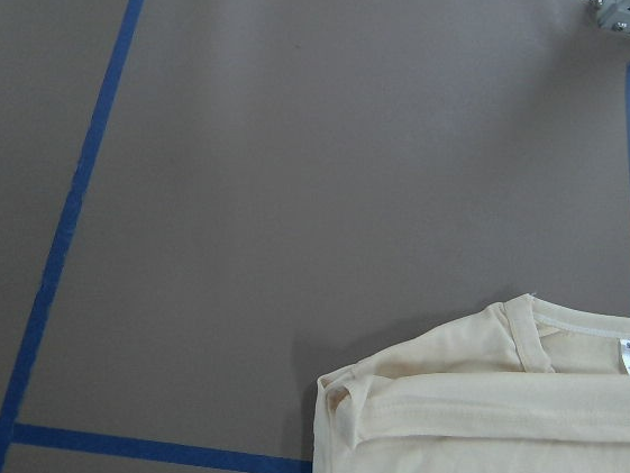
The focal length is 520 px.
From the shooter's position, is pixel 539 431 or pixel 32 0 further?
pixel 32 0

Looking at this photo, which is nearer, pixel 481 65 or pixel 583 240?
pixel 583 240

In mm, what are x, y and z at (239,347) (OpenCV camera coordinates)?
(-45, 67, 315)

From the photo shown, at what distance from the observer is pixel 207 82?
14.30 inches

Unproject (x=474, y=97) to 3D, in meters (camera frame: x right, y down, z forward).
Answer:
(0.123, -0.107, 0.400)

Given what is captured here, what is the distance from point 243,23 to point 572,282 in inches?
11.90

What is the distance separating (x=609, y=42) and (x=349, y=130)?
25.5 cm

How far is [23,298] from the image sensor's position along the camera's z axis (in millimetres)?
302

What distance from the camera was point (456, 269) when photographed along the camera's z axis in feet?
1.169

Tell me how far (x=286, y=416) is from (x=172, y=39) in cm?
26.5

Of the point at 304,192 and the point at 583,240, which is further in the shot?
the point at 583,240

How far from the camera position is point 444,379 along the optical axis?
0.330 meters

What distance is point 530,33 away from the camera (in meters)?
0.429

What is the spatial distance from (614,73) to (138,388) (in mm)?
438

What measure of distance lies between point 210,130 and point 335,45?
4.65 inches

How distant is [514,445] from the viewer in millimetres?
326

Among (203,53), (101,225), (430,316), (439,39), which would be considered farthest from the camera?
(439,39)

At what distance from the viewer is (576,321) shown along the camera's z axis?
36.1 centimetres

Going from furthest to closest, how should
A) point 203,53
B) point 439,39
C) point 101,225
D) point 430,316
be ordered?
point 439,39 > point 203,53 > point 430,316 > point 101,225

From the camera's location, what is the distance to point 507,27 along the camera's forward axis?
42.7 cm

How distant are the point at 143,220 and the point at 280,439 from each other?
0.513ft

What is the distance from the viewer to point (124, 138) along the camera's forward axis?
341 millimetres

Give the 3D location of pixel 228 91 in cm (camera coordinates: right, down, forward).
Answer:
(-6.0, -10.1, 36.4)
